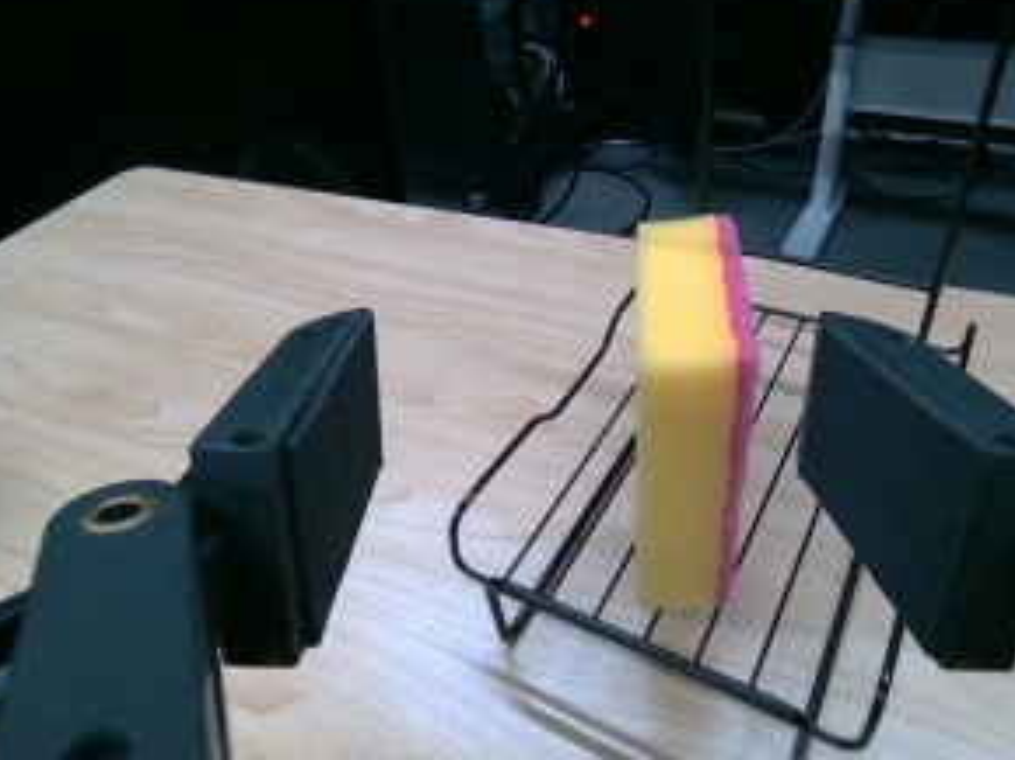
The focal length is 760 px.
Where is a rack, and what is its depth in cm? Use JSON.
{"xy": [764, 649], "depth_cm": 25.0}
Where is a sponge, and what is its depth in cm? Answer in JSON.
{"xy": [694, 323], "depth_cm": 19.5}
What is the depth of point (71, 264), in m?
0.564
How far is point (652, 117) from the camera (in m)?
1.946
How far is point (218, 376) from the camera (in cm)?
43.6
